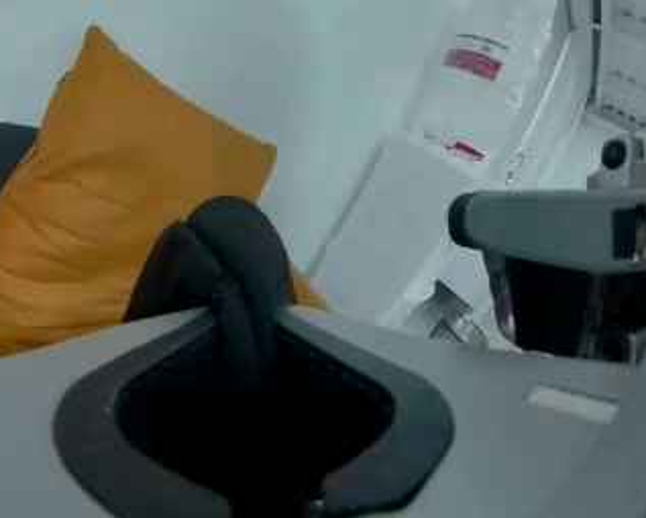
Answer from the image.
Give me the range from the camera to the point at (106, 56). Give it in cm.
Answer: 29.2
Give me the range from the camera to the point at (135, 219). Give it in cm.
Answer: 37.0
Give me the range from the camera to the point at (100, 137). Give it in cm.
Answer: 30.9
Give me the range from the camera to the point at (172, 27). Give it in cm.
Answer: 36.4
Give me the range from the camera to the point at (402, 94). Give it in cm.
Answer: 84.8
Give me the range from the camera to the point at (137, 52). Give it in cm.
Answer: 35.6
